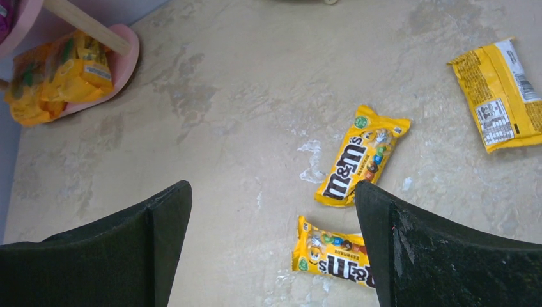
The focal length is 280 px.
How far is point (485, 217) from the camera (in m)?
0.274
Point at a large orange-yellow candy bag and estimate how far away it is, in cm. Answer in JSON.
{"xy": [78, 81], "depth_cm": 48.9}
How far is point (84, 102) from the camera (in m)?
0.535
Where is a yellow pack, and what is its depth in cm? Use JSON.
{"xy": [375, 131], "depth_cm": 32.3}
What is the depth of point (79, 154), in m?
0.590
